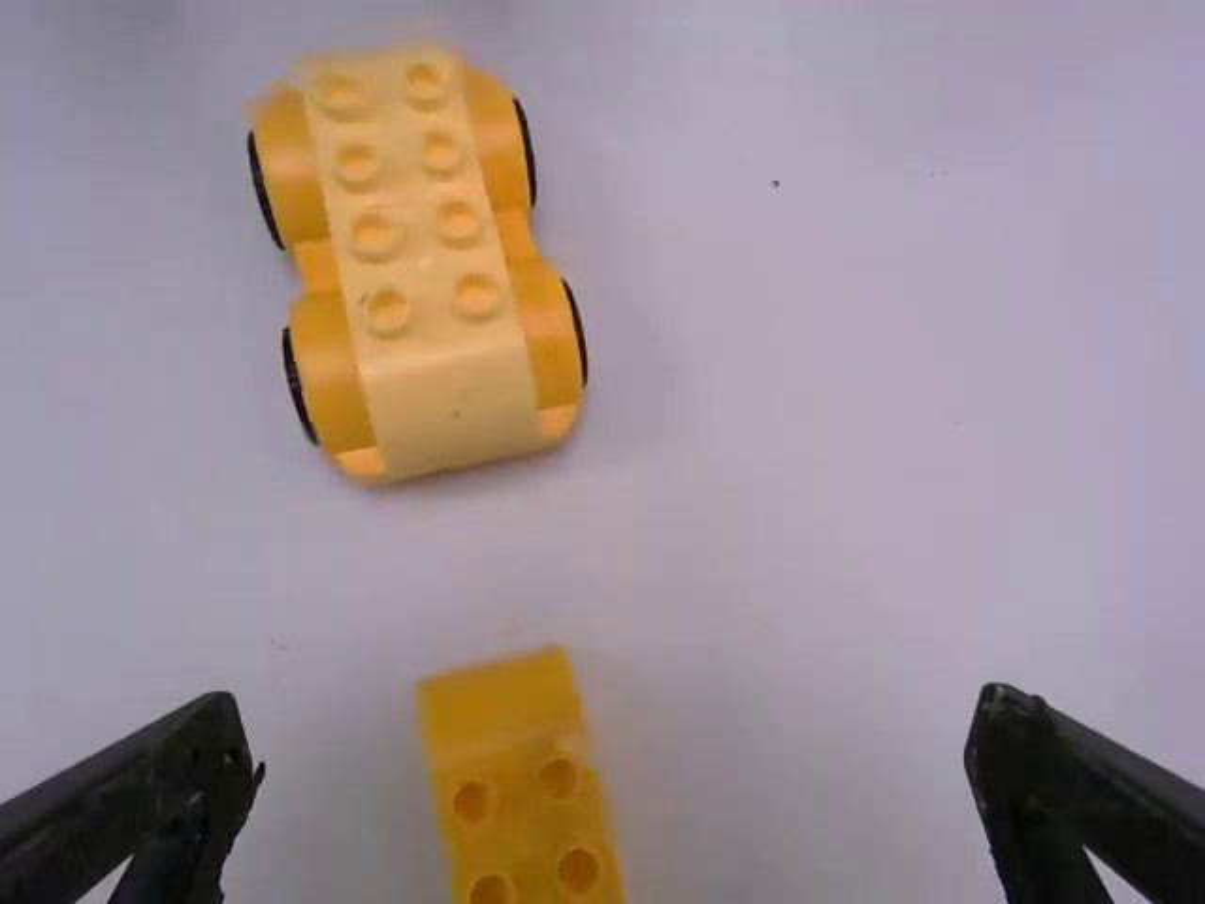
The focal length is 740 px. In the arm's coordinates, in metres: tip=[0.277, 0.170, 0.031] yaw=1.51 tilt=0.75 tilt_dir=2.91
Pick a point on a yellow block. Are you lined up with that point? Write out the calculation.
Yellow block: at (518, 780)
Spot straight below the gripper: (570, 713)
Gap right in the image ≈ -0.010 m
Gap up in the image ≈ -0.012 m
Image right, in the arm's axes = (cos(yaw), sin(yaw)) = (cos(1.51), sin(1.51)) = (0.061, 0.998)
Image up, in the arm's axes = (-sin(yaw), cos(yaw)) = (-0.998, 0.061)
Move = gap right × image right + gap up × image up = -0.010 × (0.061, 0.998) + (-0.012) × (-0.998, 0.061) = (0.011, -0.011) m
Target = tip + move = (0.277, 0.170) + (0.011, -0.011) = (0.288, 0.159) m
Length of the move = √(0.011² + (-0.011)²) = 0.016 m
Lined up (within 0.02 m)? 0.016 < 0.02, so yes
